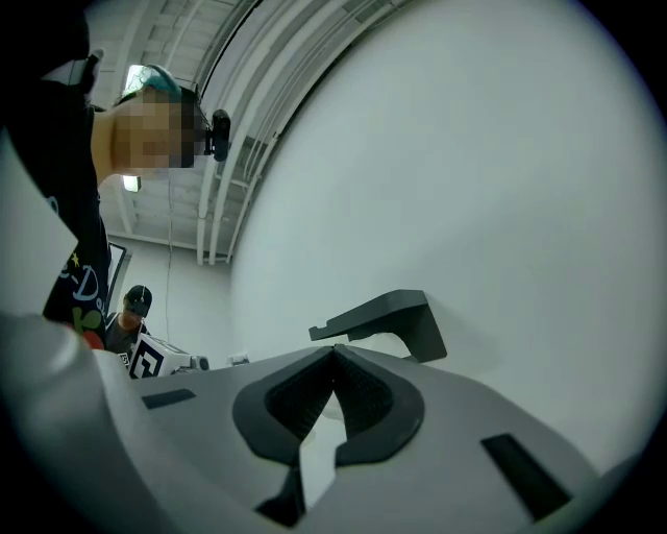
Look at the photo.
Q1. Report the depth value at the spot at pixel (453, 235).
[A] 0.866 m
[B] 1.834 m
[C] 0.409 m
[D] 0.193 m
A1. D

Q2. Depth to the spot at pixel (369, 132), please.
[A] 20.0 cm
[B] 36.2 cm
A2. B

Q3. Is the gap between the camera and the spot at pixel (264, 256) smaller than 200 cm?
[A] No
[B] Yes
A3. B

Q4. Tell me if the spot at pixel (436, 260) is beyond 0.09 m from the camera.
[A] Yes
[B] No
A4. A

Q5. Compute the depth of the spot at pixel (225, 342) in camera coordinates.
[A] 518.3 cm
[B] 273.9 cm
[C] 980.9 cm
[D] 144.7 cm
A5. D

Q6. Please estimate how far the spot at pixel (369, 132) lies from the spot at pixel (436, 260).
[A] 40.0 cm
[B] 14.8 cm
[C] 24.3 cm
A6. A

